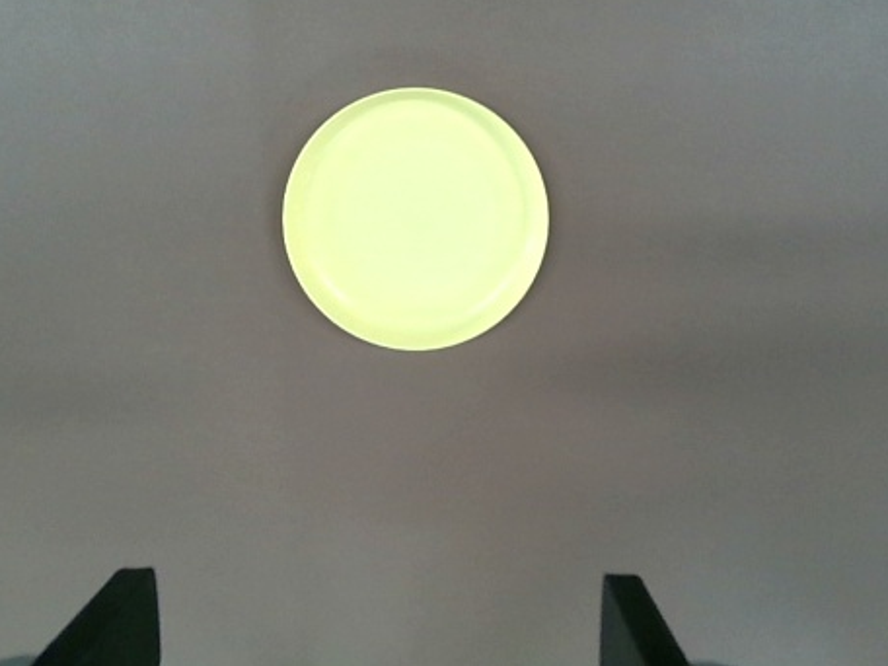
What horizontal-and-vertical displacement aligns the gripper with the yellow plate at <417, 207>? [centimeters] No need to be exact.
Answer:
0 cm right, 9 cm up.
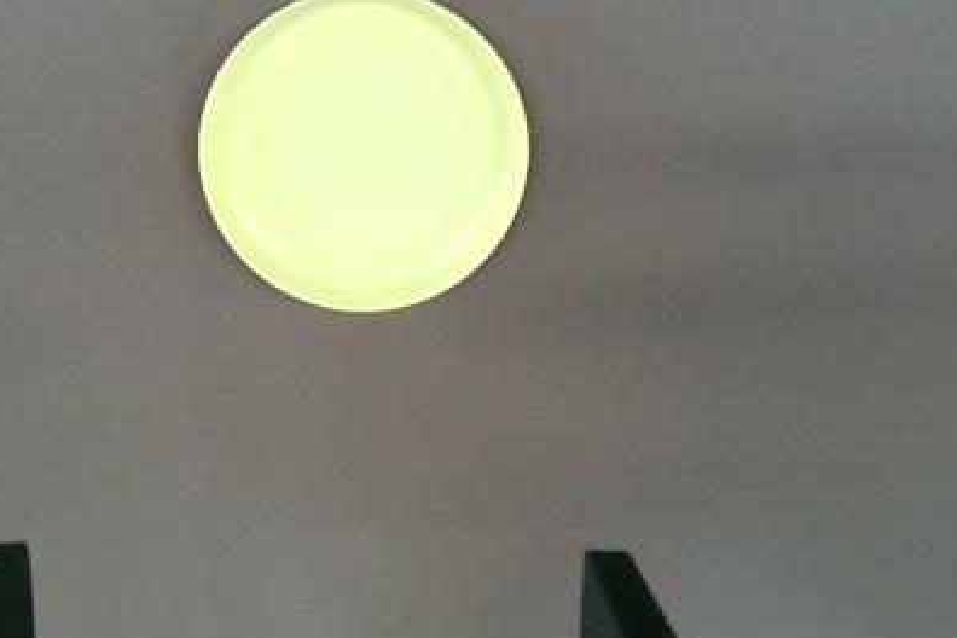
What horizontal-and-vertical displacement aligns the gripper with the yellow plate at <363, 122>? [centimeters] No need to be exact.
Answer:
1 cm right, 8 cm up.
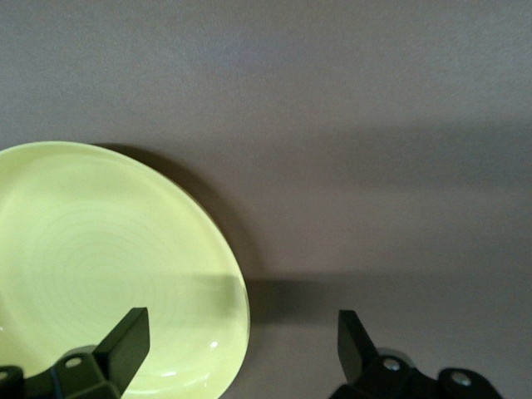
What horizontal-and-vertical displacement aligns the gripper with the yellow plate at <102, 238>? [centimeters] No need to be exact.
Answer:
9 cm left, 3 cm up.
